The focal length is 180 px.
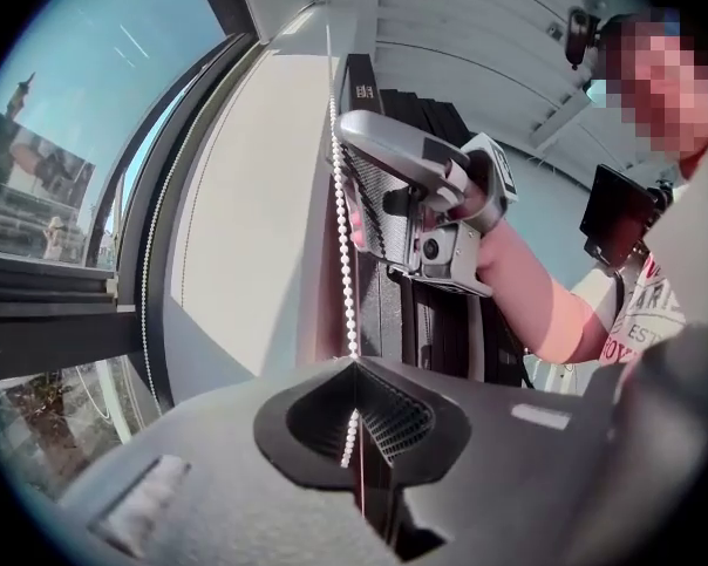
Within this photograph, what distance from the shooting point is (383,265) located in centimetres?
24.9

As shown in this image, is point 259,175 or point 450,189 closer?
point 450,189

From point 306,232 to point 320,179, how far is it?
8.2cm

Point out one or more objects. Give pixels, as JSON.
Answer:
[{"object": "bead chain", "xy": [345, 247]}]

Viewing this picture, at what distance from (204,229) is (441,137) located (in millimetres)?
581

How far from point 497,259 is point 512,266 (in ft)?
0.074

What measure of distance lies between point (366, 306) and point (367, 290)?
0.023 meters

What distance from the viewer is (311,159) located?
0.209 meters

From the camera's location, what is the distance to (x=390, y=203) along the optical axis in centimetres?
15.4

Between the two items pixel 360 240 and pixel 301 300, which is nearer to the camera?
pixel 360 240

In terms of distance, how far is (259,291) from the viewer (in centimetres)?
20.3

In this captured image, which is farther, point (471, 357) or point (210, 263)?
point (471, 357)

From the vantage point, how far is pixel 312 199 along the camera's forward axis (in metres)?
0.210

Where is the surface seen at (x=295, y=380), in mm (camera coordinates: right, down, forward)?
(-27, 46, 75)

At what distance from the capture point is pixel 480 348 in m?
0.331

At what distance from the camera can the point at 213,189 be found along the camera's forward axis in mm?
212

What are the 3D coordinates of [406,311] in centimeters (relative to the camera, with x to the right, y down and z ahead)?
(8.0, 4.3, 26.4)

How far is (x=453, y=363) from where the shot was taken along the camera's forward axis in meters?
0.328
